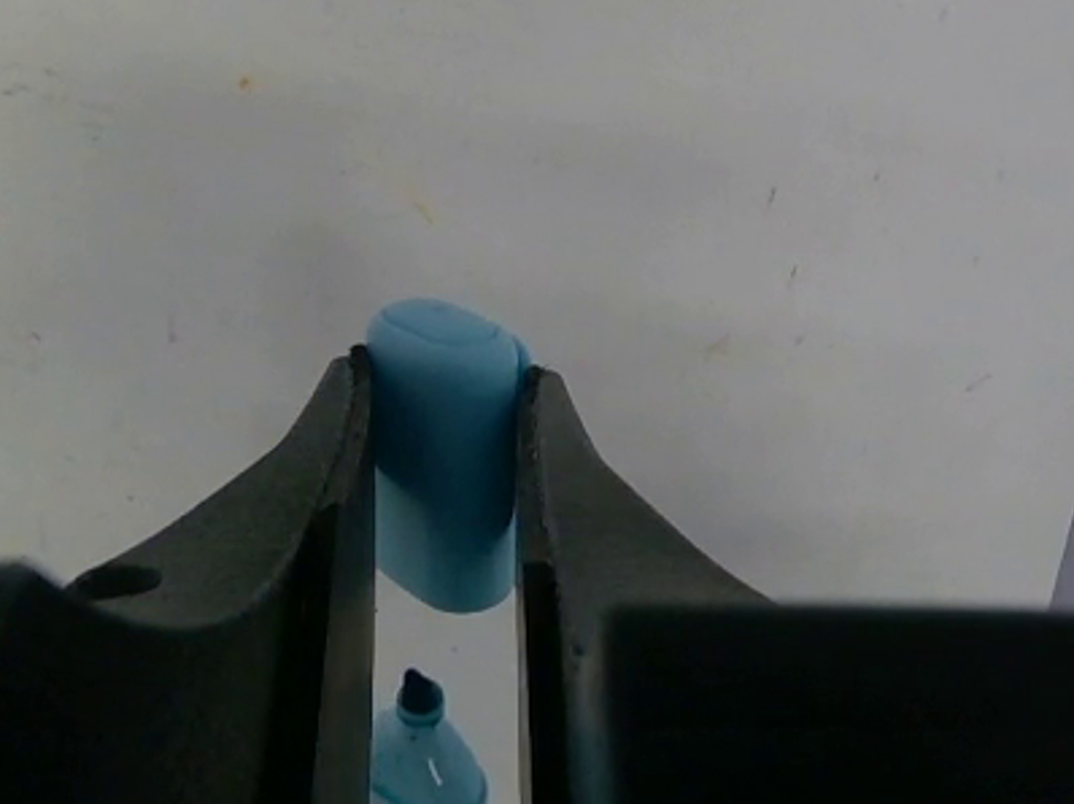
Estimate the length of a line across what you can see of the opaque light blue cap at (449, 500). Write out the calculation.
Real size: about 4.2 cm
Endpoints: (449, 303), (449, 611)
Size in the image = 611 - 303 = 308 px
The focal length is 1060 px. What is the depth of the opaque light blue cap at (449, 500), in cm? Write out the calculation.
Distance = focal length * real size / size in the image = 1060 * 4.2 / 308 = 14.5 cm
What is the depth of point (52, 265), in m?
0.284
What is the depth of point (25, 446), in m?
0.290
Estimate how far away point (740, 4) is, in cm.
39.1
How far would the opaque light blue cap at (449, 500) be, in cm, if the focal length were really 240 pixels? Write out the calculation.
Distance = focal length * real size / size in the image = 240 * 4.2 / 308 = 3.3 cm
